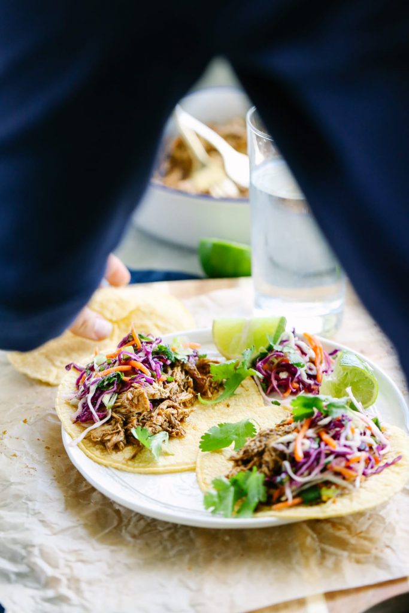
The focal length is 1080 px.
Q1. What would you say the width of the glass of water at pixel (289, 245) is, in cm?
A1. 5.3cm.

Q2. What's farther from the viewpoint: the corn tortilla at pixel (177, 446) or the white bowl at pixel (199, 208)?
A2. The white bowl.

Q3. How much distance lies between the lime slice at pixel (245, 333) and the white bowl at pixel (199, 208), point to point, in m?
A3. 0.225m.

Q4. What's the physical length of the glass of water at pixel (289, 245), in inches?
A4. 6.7in.

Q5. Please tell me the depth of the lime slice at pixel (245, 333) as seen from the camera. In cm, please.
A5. 72.8cm.

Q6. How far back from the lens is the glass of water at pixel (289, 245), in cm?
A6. 78.1cm.

